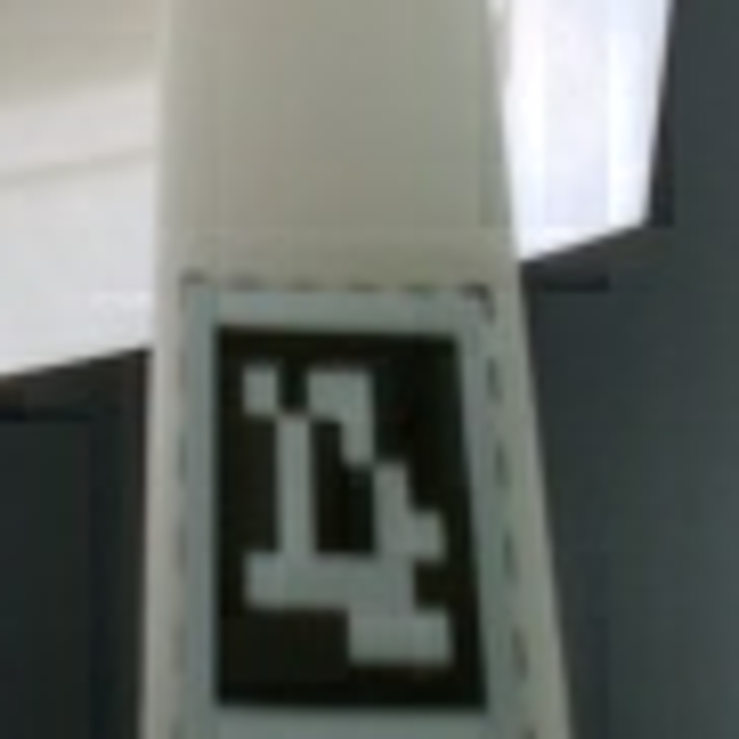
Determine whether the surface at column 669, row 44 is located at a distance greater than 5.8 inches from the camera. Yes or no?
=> yes
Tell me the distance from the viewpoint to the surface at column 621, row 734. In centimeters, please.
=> It's roughly 29.9 centimeters from the lens.
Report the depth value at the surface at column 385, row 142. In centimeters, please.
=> Depth: 11.4 centimeters.
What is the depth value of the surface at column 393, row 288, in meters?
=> About 0.108 meters.
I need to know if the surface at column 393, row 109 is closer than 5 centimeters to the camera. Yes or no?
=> no
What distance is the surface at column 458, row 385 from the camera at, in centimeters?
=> Maybe 10.5 centimeters.
